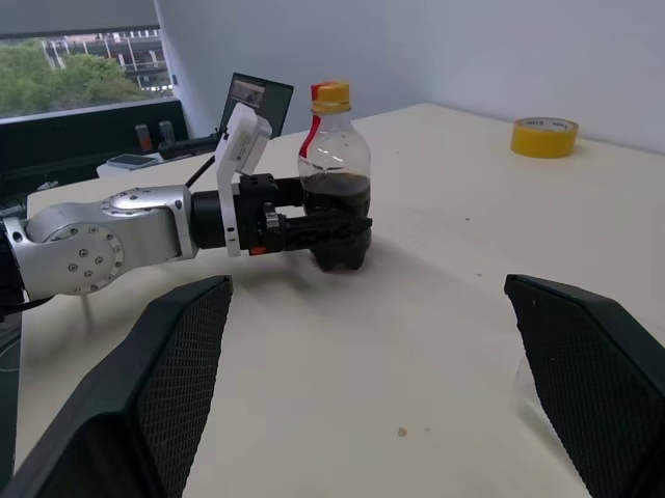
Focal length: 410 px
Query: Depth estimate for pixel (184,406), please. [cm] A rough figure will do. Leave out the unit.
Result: 7
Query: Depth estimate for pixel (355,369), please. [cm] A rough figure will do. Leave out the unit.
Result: 28
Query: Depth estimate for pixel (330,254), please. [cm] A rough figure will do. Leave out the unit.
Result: 36
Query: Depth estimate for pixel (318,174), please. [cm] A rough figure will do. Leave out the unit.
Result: 34
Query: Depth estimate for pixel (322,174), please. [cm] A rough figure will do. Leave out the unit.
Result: 33
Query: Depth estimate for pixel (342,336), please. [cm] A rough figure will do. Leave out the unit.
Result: 31
